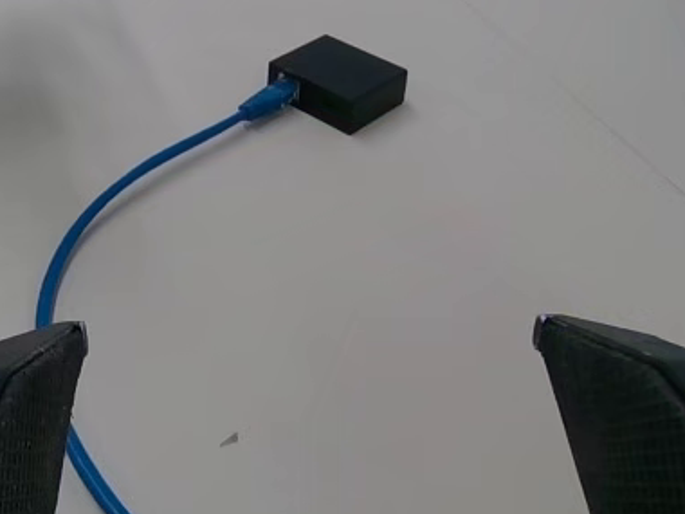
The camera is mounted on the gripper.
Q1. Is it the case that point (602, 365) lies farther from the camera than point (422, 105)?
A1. Nope

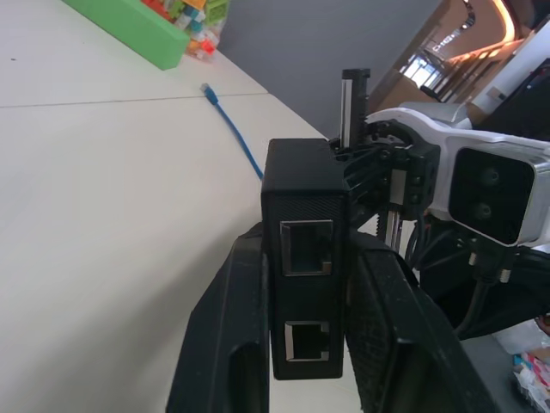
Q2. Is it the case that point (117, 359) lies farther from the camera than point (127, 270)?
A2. Nope

